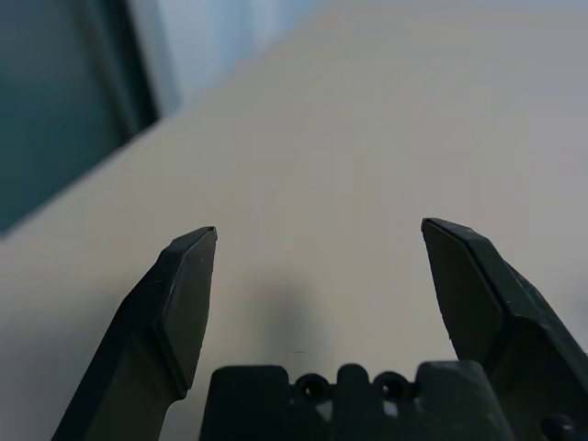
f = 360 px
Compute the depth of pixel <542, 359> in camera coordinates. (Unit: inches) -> 2.9 in.
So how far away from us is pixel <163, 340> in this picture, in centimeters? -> 8.0 cm.
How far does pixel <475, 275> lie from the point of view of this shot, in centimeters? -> 9.2 cm.
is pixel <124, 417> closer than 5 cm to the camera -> No.
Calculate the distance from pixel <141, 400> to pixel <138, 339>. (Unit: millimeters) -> 13 mm.
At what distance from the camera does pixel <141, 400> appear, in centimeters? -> 7.7 cm.
